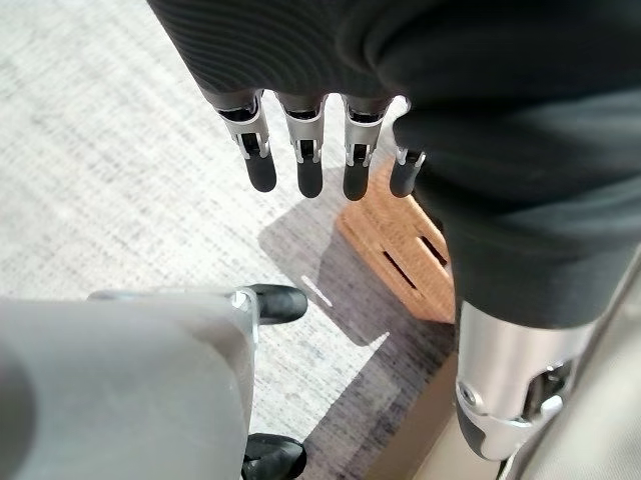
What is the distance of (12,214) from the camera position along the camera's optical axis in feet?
1.463

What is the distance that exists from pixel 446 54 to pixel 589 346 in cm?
51.0

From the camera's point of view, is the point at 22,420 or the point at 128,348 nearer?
the point at 22,420

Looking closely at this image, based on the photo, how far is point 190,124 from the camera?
52.9 centimetres

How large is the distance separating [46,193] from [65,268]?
0.116 m

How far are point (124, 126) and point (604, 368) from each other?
0.755 m

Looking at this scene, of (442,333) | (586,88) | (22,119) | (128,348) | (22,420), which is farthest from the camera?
(442,333)

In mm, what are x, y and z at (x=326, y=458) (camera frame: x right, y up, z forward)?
(-1, -344, 535)

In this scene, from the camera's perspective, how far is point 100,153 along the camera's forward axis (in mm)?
486

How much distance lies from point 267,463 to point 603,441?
0.428 metres

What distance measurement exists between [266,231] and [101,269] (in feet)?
0.832

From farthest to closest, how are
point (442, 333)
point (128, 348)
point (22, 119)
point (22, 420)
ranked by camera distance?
point (442, 333), point (22, 119), point (128, 348), point (22, 420)

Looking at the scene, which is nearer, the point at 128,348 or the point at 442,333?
the point at 128,348

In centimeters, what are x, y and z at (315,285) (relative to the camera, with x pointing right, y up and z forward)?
(-1.9, -5.0, 56.3)

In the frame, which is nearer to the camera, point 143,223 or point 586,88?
point 586,88

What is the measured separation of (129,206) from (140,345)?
42.2cm

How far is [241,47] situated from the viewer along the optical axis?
7.2 centimetres

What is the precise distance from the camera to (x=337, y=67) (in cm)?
7.3

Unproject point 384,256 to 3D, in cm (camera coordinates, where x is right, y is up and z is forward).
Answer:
(9.7, 0.3, 52.3)

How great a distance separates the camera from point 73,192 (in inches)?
18.51

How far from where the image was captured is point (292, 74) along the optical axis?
0.079 meters

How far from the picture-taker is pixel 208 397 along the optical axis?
169 millimetres

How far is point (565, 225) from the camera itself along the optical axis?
0.048 m
